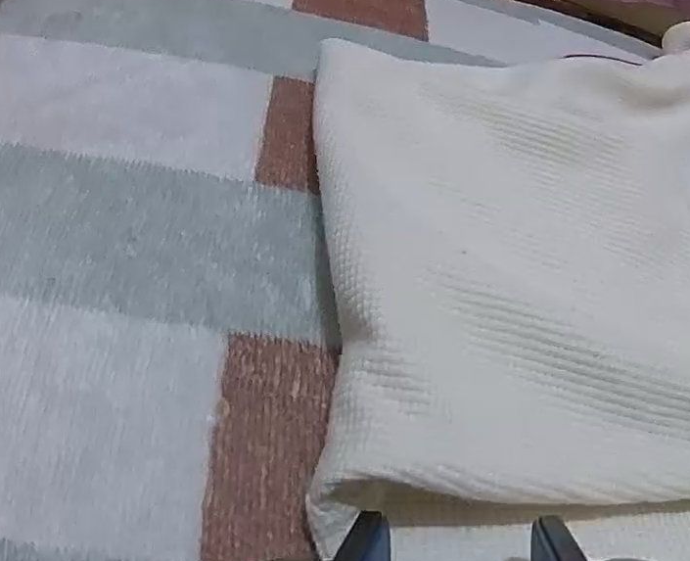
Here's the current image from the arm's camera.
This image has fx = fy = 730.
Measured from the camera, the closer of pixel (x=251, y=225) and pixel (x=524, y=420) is pixel (x=524, y=420).
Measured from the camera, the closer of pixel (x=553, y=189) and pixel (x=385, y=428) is pixel (x=385, y=428).
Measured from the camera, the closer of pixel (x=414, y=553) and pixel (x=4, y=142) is pixel (x=414, y=553).
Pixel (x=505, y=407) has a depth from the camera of 180 millimeters.
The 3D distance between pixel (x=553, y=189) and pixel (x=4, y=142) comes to 195 millimeters.
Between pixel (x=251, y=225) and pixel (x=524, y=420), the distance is 103 millimeters.
